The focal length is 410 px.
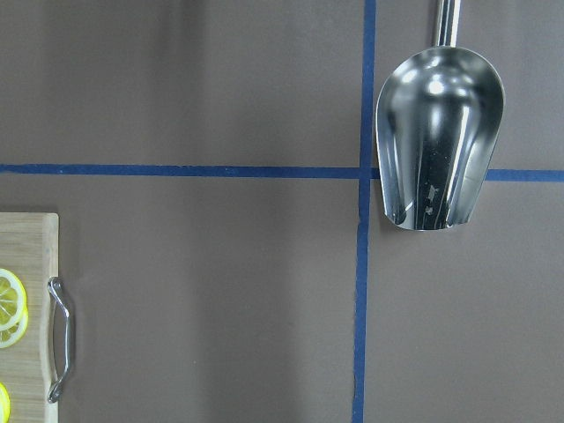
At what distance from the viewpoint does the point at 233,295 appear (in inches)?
14.95

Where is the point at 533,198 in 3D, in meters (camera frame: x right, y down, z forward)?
(0.217, -0.010, 0.352)

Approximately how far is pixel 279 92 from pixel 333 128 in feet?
0.195

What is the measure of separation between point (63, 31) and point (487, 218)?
433mm

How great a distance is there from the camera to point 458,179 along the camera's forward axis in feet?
1.093

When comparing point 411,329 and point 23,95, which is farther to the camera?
point 23,95

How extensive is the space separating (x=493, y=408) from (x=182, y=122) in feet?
1.249

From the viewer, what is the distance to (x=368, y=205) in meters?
0.366

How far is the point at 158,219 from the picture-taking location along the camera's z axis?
1.266ft

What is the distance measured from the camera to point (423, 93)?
324 millimetres

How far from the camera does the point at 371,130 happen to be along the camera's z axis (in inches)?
14.38

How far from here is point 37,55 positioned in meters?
0.395

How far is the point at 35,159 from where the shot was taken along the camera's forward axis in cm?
39.7

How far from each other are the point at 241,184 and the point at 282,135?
0.194ft

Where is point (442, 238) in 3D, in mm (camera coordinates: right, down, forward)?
(141, 25, 360)

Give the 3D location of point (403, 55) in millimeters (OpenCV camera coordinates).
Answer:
(106, -137, 361)

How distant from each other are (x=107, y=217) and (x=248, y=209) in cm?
13.6

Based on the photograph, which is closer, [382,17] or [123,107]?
[382,17]

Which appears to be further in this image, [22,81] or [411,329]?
[22,81]

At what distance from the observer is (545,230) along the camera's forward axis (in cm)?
35.2

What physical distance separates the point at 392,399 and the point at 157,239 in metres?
0.261
